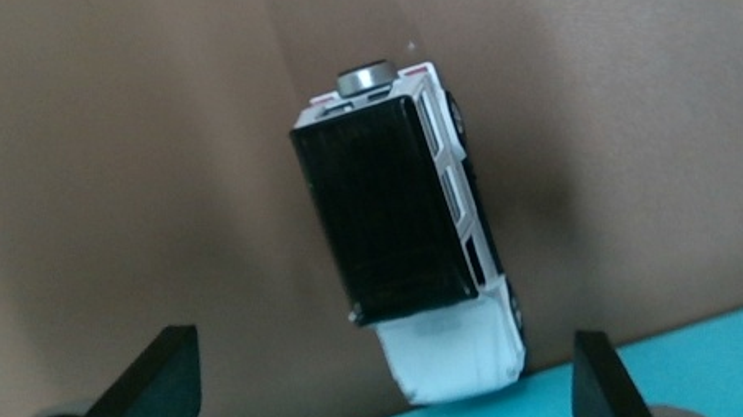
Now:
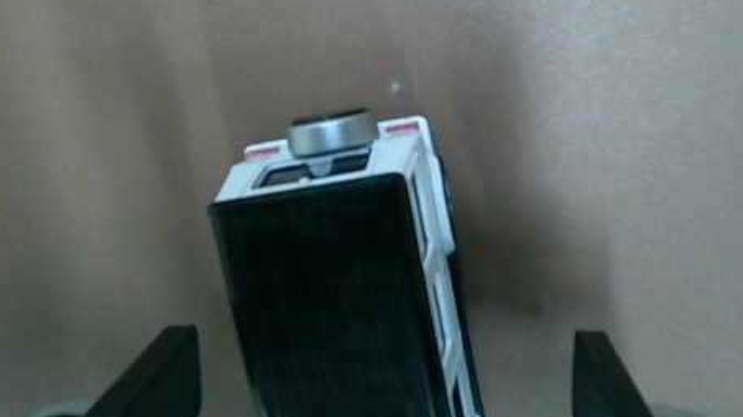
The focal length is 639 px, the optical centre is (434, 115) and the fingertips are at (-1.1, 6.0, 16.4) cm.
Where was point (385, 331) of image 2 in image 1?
[412, 203]
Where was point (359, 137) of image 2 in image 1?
[383, 78]
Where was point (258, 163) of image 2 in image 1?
[319, 106]
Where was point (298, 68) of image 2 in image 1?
[340, 40]
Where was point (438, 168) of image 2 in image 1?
[444, 97]
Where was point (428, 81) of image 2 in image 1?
[435, 40]
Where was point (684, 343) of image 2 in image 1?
[659, 216]
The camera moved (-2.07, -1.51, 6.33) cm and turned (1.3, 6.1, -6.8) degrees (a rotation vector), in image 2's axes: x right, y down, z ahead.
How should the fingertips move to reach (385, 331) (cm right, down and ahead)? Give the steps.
In image 1: (412, 203)
Lens distortion: small
With the camera's turn undone = (412, 203) rotated by (-1.3, -6.1, 6.8) degrees = (332, 211)
Parallax in y = 211 - 331 = -120 px
Pixels from centre = 211 - 115 = 96 px
Depth = (focal length * move down - pixels from centre * move ahead) / parallax = (639 * (-1.51) - 96 * 6.33) / (-120) = (-964.89 - 607.68) / (-120) = -1572.57 / (-120) = 13.1 cm
Right of the camera = (x - centre x) * depth / focal length = (385 - 434) * 13.1 / 639 = -1.0 cm
Down from the camera = (y - centre y) * depth / focal length = (331 - 115) * 13.1 / 639 = 4.4 cm
From the fingertips = (right, down, depth) - fingertips = (-1.0, 4.4, 13.1) - (-1.1, 6.0, 16.4) = (0.1, -1.6, -3.3) cm
Between the fingers? no
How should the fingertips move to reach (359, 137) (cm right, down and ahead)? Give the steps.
In image 1: (383, 78)
Lens distortion: small
With the camera's turn undone = (383, 78) rotated by (-1.3, -6.1, 6.8) degrees = (318, 82)
Parallax in y = 82 - 137 = -55 px
Pixels from centre = 82 - 115 = -33 px
Depth = (focal length * move down - pixels from centre * move ahead) / parallax = (639 * (-1.51) - (-33) * 6.33) / (-55) = (-964.89 - (-208.89)) / (-55) = -756 / (-55) = 13.7 cm
Right of the camera = (x - centre x) * depth / focal length = (359 - 434) * 13.7 / 639 = -1.6 cm
Down from the camera = (y - centre y) * depth / focal length = (137 - 115) * 13.7 / 639 = 0.5 cm
From the fingertips = (right, down, depth) - fingertips = (-1.6, 0.5, 13.7) - (-1.1, 6.0, 16.4) = (-0.5, -5.5, -2.7) cm
Between the fingers? no
